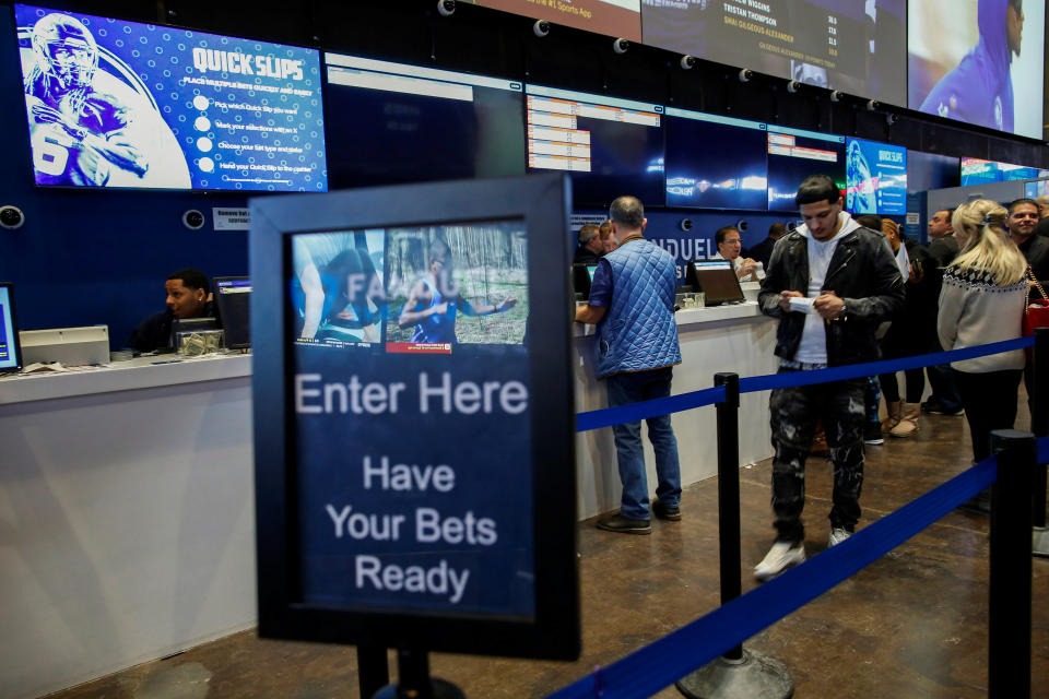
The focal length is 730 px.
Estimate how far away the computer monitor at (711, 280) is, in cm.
444.1
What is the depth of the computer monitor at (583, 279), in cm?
385.4
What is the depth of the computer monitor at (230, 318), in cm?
280.9
